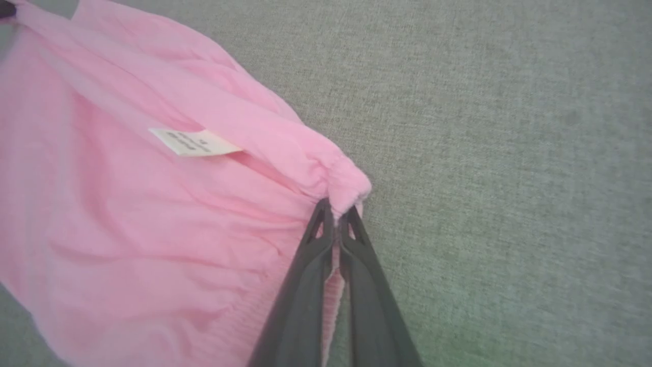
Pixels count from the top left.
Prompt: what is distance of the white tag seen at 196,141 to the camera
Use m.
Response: The white tag seen at 196,141 sits about 0.124 metres away.

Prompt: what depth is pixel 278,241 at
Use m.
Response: It's 0.113 metres away.

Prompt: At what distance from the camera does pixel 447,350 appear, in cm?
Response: The depth is 9.1 centimetres.

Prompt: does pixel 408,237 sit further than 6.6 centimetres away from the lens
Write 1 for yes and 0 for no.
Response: 1

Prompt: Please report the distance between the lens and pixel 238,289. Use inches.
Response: About 4.3 inches.

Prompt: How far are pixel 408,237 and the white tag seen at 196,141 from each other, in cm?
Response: Just about 11.0 centimetres.

